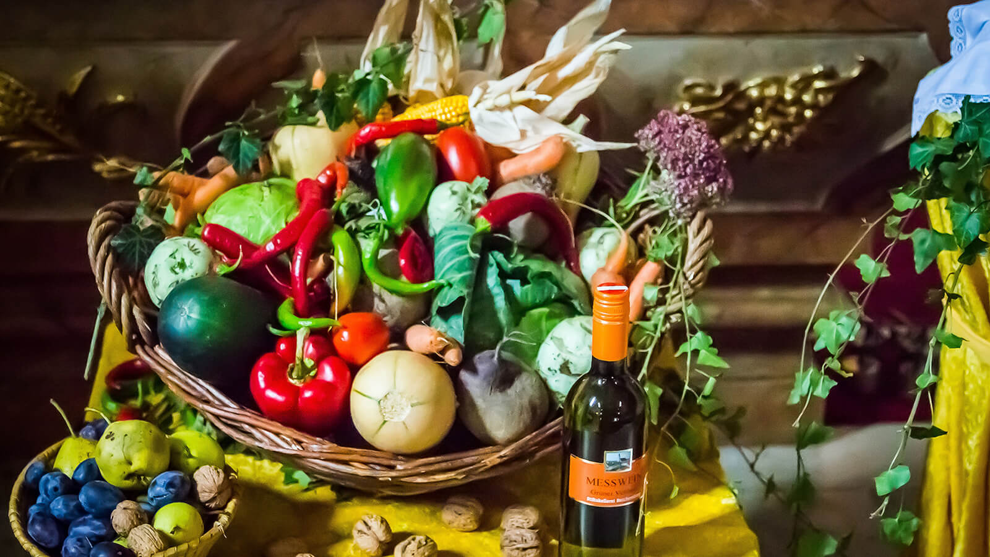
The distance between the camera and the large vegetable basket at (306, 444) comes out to 105.6 centimeters.
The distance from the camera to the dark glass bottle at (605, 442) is 98.2 centimeters.
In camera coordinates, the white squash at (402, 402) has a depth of 105.7 centimeters.
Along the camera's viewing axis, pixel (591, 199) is 134.5 centimeters out.
